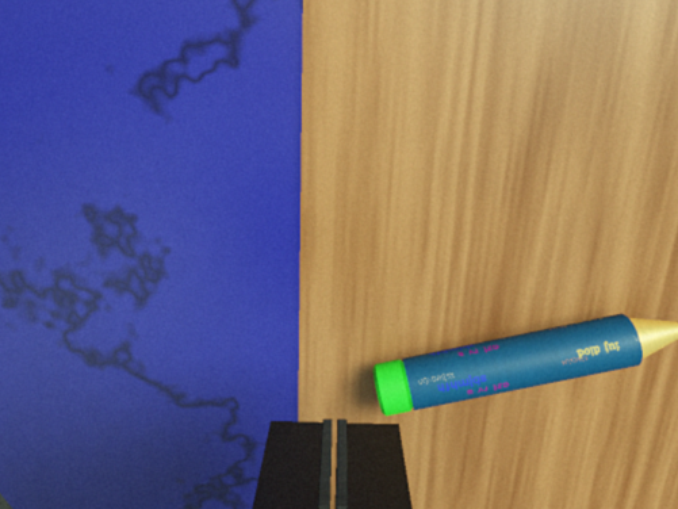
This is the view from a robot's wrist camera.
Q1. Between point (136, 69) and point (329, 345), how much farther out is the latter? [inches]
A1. It's 1.0 inches deeper.

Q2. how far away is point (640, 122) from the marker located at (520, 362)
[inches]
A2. ~2.7 inches

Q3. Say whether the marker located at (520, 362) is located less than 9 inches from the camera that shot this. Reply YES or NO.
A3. YES

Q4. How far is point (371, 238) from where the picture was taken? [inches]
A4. Close to 5.7 inches.

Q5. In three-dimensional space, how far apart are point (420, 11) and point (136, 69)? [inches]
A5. roughly 2.8 inches

